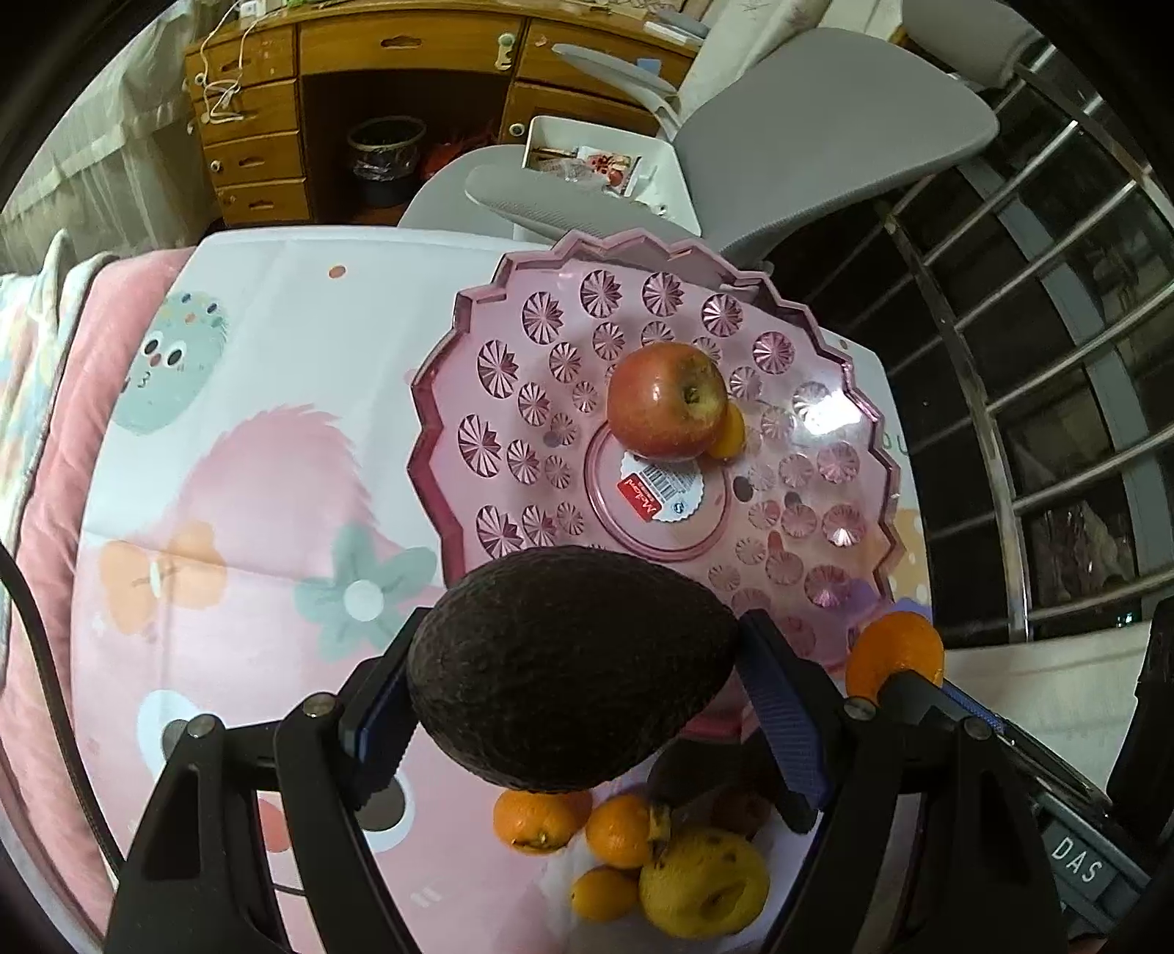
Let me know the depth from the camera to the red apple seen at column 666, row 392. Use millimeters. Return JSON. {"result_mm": 217}
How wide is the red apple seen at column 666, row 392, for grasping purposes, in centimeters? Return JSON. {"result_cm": 6.3}
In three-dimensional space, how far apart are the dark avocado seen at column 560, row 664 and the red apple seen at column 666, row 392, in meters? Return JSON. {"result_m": 0.167}
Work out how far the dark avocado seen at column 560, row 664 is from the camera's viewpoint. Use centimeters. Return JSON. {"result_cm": 8.0}
